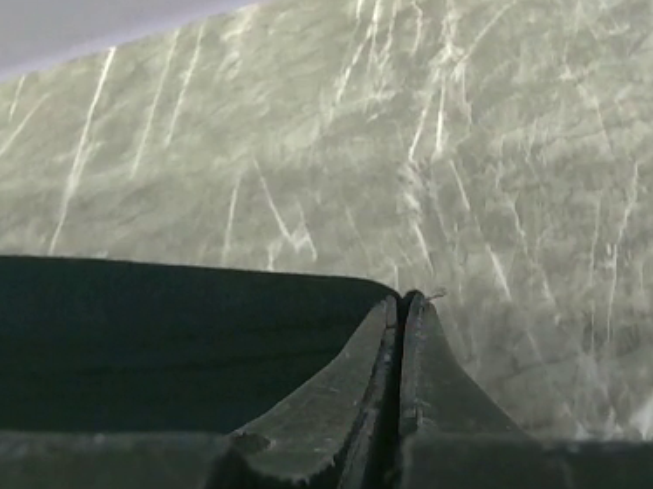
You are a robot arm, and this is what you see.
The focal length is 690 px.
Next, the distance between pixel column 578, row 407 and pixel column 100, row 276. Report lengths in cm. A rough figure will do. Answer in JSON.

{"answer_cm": 20}

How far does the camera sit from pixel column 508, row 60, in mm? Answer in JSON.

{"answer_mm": 309}

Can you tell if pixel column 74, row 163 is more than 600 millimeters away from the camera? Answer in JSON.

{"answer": false}

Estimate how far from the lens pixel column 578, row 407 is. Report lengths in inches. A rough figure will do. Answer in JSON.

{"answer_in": 10}

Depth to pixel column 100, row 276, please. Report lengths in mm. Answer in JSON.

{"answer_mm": 290}

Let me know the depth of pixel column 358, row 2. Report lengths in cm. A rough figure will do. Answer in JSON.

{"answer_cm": 36}

